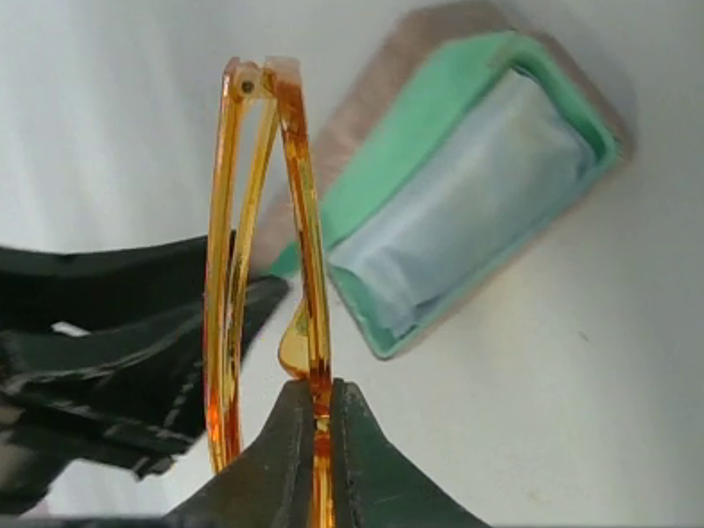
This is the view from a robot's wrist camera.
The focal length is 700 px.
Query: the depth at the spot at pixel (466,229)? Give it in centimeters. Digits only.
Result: 32
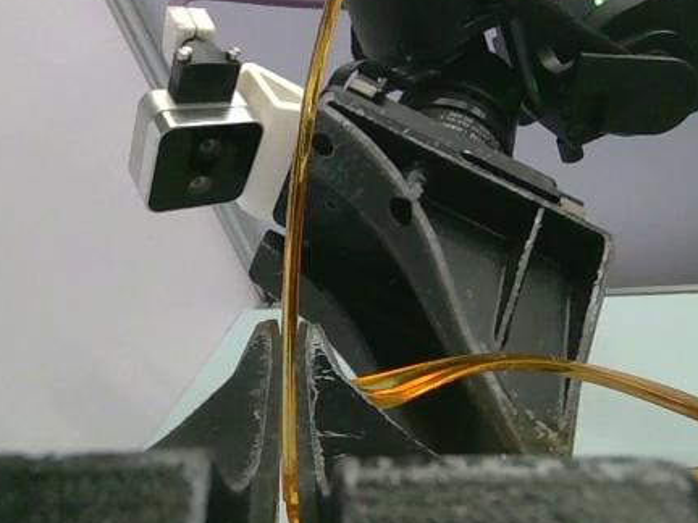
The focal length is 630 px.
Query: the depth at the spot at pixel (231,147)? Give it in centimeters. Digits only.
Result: 23
